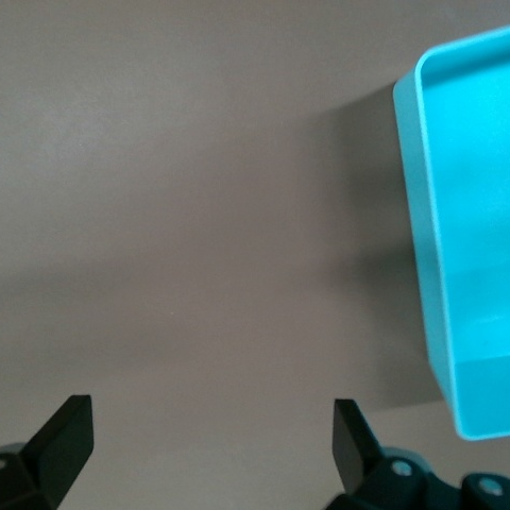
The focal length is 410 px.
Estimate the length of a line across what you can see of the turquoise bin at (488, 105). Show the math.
Real size ~ 30.7 cm
Opposite edges: (487, 33), (487, 437)
Apparent size = 437 - 33 = 404 px
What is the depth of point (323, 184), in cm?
38.7
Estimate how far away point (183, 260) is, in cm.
42.3
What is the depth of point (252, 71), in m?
0.36
